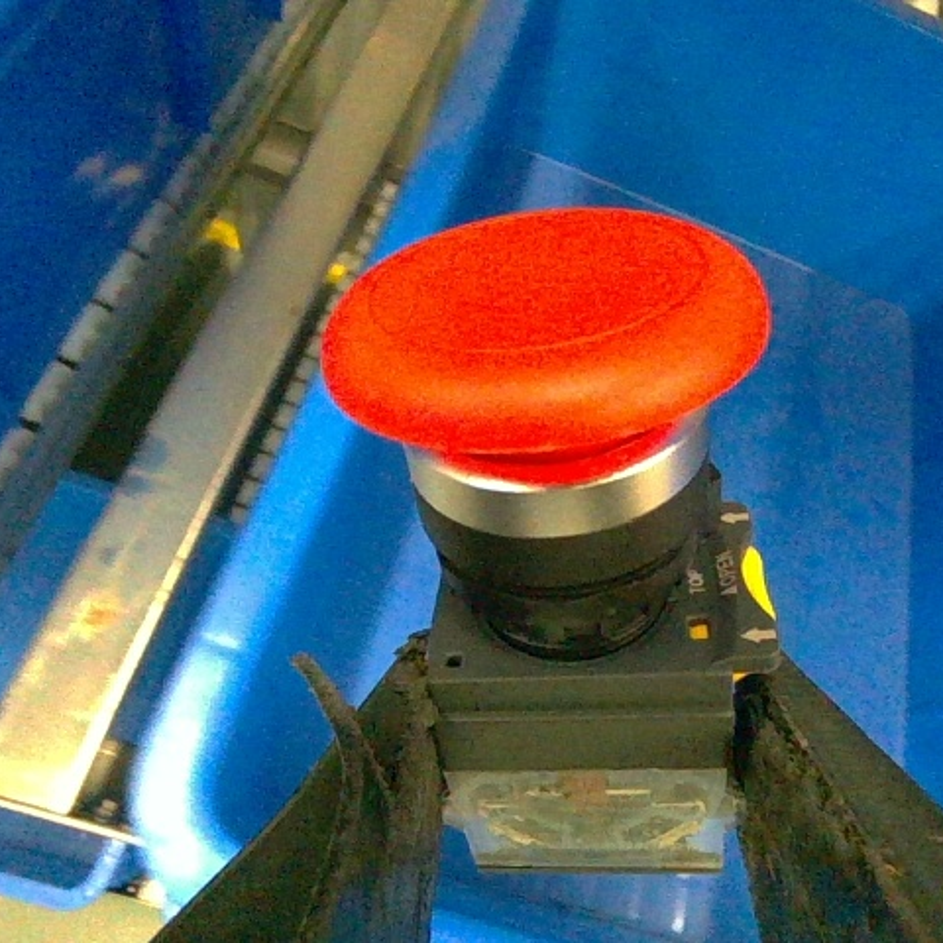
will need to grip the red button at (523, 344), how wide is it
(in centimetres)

3.9 centimetres.

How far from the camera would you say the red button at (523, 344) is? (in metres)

0.064 metres.

